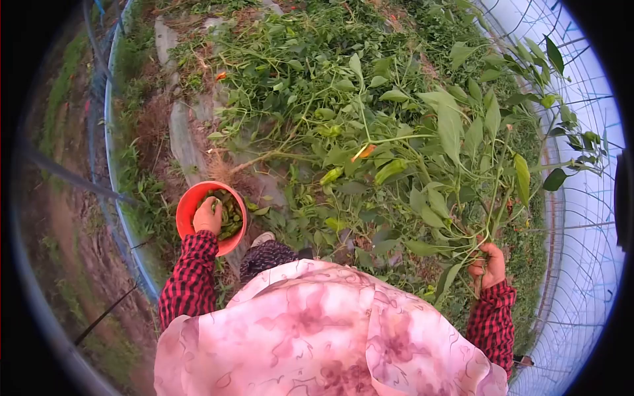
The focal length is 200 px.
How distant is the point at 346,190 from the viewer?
668mm

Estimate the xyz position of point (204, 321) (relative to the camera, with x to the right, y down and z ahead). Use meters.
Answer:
(-0.129, 0.137, 0.171)

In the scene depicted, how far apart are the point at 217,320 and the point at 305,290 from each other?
0.347 ft

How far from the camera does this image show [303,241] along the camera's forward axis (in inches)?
45.10

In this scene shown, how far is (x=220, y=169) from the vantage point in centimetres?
88.0

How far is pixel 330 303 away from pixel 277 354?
0.080 m

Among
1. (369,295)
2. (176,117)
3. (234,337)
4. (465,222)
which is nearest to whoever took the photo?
(234,337)

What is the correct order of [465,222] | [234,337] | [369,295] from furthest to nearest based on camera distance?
1. [465,222]
2. [369,295]
3. [234,337]

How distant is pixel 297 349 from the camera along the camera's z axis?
156 millimetres

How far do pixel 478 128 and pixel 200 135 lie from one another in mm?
1305

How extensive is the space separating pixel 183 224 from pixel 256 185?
19.83 inches

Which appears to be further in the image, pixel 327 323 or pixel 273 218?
pixel 273 218

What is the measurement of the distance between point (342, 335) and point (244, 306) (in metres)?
0.104

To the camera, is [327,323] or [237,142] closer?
[327,323]

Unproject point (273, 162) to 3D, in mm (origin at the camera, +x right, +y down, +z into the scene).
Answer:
(-263, -214, 1133)

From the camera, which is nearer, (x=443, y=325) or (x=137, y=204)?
(x=443, y=325)

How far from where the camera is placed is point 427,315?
184mm

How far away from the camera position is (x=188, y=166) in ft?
3.147

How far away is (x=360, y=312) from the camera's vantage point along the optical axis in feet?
0.623

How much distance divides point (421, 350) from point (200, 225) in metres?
0.489

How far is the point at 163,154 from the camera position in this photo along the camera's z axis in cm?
93.2

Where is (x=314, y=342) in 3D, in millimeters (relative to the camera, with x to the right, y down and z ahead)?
(-5, 135, 159)

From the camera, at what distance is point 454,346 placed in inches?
6.20
